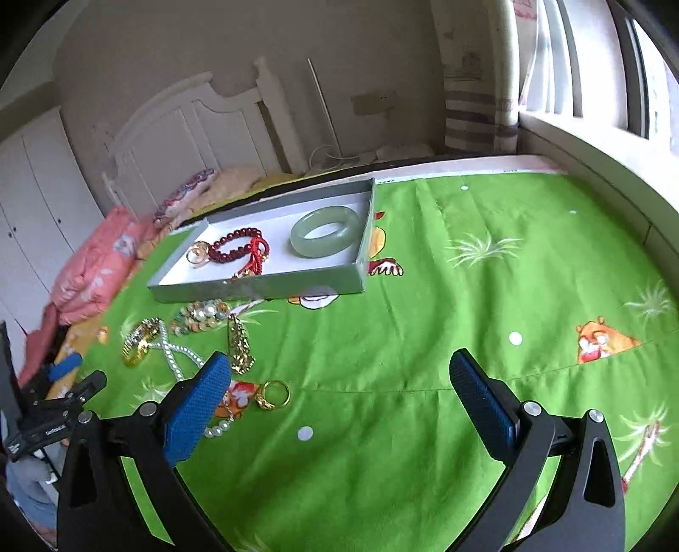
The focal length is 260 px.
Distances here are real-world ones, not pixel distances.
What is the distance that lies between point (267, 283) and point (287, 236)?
11.1 cm

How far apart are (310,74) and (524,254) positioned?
3.470ft

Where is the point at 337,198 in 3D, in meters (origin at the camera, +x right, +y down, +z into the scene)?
(-0.006, -0.110, 0.340)

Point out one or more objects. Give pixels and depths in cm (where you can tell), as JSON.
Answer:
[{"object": "small chunky gold ring", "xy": [273, 395]}, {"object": "shallow grey rectangular cardboard tray", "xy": [259, 293], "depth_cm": 24.0}, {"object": "dark red beaded bracelet", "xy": [239, 251]}, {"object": "smooth pale green jade bangle", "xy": [326, 231]}, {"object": "bright green cartoon-print bed sheet", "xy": [424, 339], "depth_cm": 16.7}]

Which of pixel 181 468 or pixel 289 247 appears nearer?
pixel 181 468

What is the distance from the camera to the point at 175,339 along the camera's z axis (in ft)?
0.787

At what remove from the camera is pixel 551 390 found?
0.353 ft

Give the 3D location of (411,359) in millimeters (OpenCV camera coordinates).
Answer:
(45, 51, 159)

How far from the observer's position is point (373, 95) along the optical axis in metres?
0.848

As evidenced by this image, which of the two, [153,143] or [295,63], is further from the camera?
[153,143]

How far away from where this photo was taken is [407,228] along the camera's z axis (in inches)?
10.56

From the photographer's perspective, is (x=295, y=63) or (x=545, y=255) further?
(x=295, y=63)

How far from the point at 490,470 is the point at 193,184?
1.209m

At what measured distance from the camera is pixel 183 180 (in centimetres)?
120.9

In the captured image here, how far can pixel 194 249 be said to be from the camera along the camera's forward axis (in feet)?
1.107

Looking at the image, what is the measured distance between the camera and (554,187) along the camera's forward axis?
0.257m

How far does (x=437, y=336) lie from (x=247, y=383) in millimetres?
142

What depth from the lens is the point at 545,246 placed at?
0.189 m
